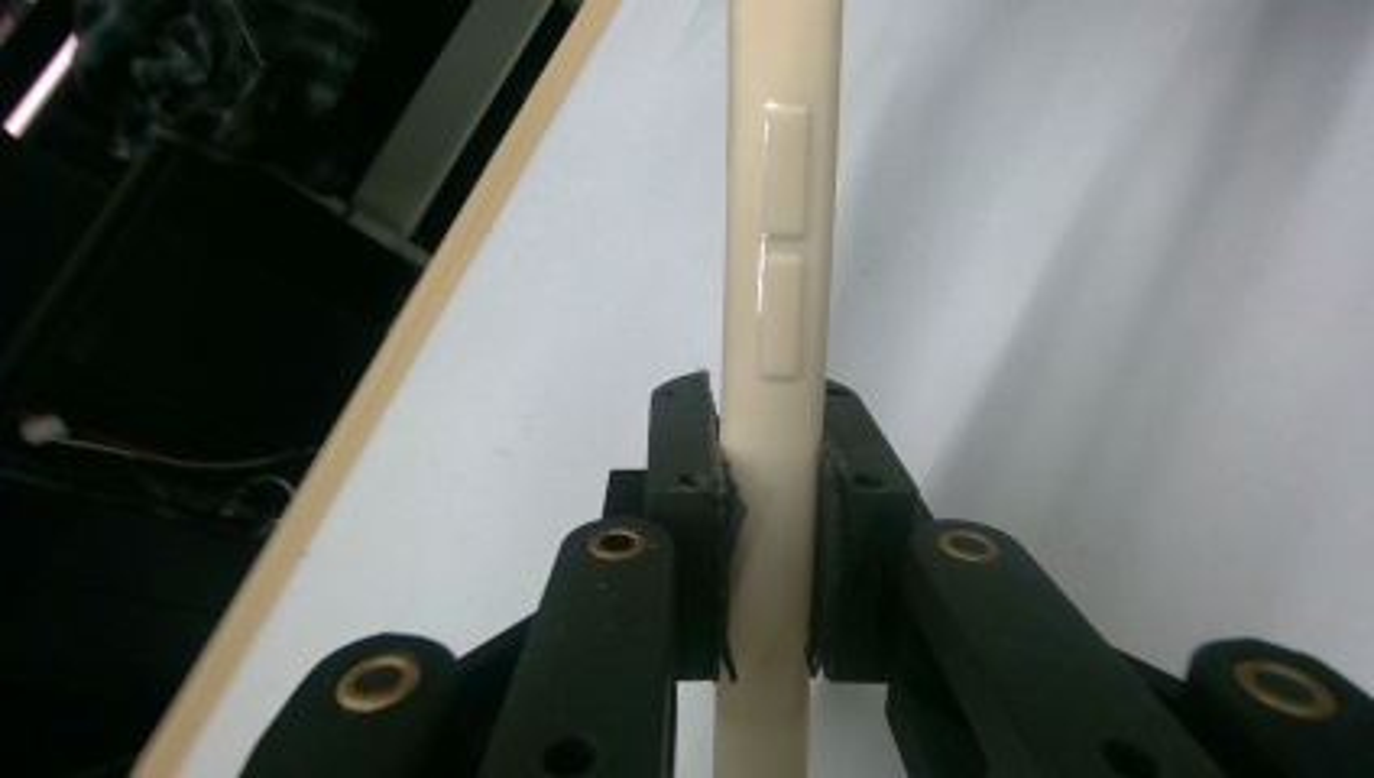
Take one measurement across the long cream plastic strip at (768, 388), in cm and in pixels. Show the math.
True size: about 1.3 cm
Edges: (719, 387), (826, 390)
Size in pixels = sqrt((826 - 719)^2 + (390 - 387)^2) = 107 px
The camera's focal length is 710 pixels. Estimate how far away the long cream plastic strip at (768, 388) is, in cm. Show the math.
Depth = focal length * true size / size in pixels = 710 * 1.3 / 107 = 8.6 cm
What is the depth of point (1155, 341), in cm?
16.6
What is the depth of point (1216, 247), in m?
0.166
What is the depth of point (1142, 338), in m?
0.168
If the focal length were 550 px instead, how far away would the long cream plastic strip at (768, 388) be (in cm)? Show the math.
Depth = focal length * true size / size in pixels = 550 * 1.3 / 107 = 6.7 cm
